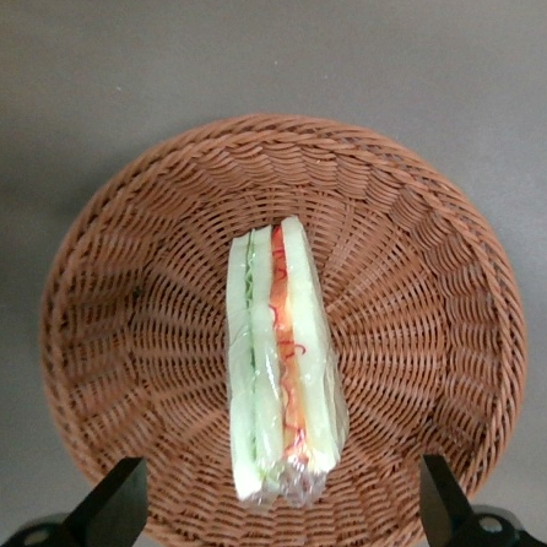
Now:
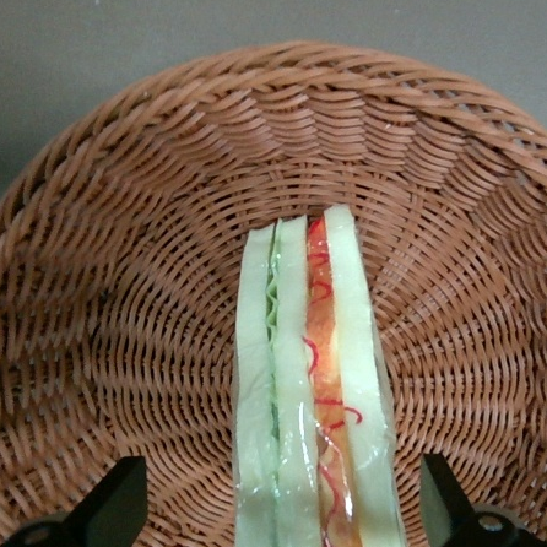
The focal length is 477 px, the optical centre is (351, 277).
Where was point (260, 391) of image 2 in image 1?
[241, 338]
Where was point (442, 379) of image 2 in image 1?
[378, 335]
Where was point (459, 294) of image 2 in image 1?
[385, 273]
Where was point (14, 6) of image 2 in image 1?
[64, 97]
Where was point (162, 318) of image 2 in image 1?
[178, 304]
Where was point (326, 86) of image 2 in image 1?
[273, 141]
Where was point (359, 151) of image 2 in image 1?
[305, 177]
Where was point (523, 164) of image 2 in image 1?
[406, 182]
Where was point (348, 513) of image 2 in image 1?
[297, 404]
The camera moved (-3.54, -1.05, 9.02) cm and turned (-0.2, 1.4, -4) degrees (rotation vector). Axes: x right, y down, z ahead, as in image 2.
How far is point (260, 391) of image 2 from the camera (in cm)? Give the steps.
In image 1: (241, 338)
Lens distortion: small
Without the rotation = (241, 338) rotated by (0.2, -1.4, 4) degrees = (225, 328)
Parallax in y = 328 - 391 = -63 px
Pixels from centre = 328 - 277 = 51 px
Depth = (focal length * move down - pixels from centre * move ahead) / parallax = (477 * (-1.05) - 51 * 9.02) / (-63) = (-500.85 - 460.02) / (-63) = -960.87 / (-63) = 15.3 cm
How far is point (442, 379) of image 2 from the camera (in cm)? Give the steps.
In image 1: (378, 335)
Lens distortion: small
Without the rotation = (378, 335) rotated by (0.2, -1.4, 4) degrees = (362, 335)
Parallax in x = 362 - 442 = -80 px
Pixels from centre = 362 - 351 = 11 px
Depth = (focal length * move right - pixels from centre * move ahead) / parallax = (477 * (-3.54) - 11 * 9.02) / (-80) = (-1688.58 - 99.22) / (-80) = -1787.8 / (-80) = 22.3 cm
